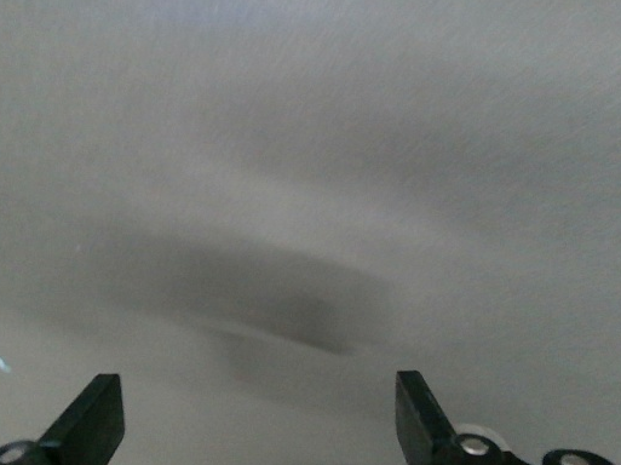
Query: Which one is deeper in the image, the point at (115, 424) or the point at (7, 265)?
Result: the point at (7, 265)
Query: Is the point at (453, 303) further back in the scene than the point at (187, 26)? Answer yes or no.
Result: yes
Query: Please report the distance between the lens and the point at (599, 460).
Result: ~3.9 in
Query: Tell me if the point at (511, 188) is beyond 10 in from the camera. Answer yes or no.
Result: no
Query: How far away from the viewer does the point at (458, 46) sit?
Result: ~5.3 in
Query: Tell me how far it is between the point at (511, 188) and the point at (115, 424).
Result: ~5.7 in
